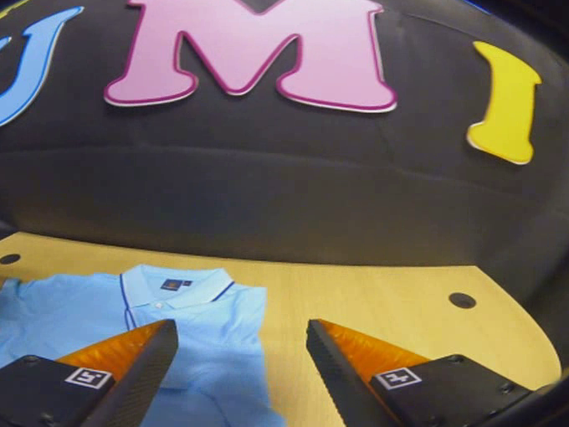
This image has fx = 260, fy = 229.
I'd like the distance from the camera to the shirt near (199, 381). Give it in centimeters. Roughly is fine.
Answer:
The shirt near (199, 381) sits about 18 centimeters away.
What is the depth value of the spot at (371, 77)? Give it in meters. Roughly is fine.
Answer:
About 0.26 meters from the camera.
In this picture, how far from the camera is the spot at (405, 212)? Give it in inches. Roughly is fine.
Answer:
16 inches.
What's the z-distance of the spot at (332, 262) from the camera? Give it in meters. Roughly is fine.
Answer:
I'd say 0.46 meters.
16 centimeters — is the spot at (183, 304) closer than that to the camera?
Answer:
no
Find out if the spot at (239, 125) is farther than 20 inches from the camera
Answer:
no
